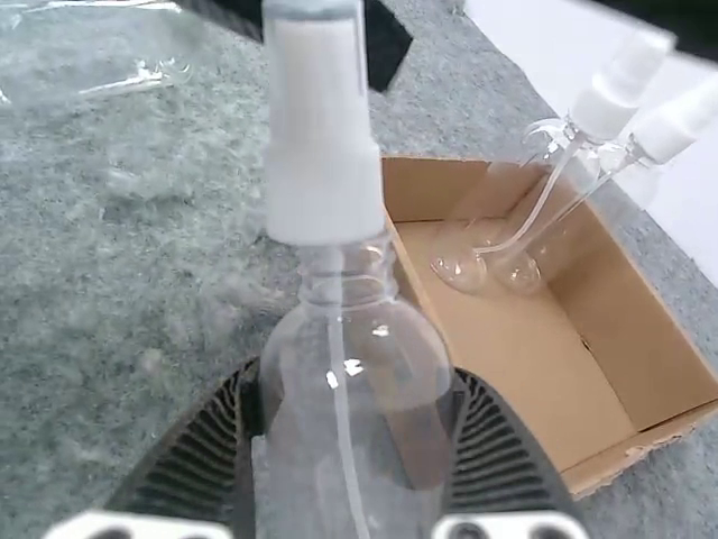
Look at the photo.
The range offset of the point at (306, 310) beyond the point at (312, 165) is 21 mm.
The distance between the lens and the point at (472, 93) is 427 mm.
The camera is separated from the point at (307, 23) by 85 mm.
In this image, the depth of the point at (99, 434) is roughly 169 mm.
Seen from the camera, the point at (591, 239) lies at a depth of 286 mm.
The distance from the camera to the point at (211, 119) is 273 mm.
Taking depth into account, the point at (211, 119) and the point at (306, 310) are 196 mm apart.
